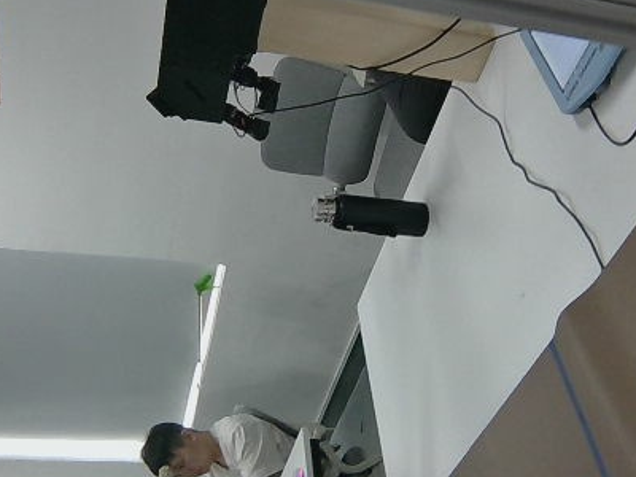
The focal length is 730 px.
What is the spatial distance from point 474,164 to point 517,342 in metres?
0.34

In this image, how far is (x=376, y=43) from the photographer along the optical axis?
47.85 inches

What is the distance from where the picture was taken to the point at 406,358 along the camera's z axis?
4.884ft

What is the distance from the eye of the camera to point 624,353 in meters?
0.69

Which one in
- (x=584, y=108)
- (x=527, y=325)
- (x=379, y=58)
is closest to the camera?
(x=584, y=108)

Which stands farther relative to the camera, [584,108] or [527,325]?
[527,325]

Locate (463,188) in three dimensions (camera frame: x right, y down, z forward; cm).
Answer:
(25.9, -8.9, 130.7)

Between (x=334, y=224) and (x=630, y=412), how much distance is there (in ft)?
2.64

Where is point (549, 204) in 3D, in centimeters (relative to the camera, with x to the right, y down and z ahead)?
(32.5, -4.8, 103.0)

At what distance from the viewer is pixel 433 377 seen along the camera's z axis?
1352mm

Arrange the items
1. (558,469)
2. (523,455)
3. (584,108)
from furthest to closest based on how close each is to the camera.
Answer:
(584,108) > (523,455) > (558,469)

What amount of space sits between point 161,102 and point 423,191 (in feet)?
1.80

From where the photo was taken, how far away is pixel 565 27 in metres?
0.50

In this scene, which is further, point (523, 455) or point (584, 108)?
point (584, 108)

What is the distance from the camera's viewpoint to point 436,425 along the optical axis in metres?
1.32

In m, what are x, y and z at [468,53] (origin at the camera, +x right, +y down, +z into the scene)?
(0.255, -0.314, 1.238)

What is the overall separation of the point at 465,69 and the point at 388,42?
5.74 inches

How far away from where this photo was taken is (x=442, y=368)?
131.8cm

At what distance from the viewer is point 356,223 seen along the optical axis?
55.50 inches

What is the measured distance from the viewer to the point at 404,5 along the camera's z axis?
0.47 metres

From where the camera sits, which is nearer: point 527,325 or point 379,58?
point 527,325

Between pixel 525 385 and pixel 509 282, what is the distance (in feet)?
0.94

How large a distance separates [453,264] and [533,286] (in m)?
0.27
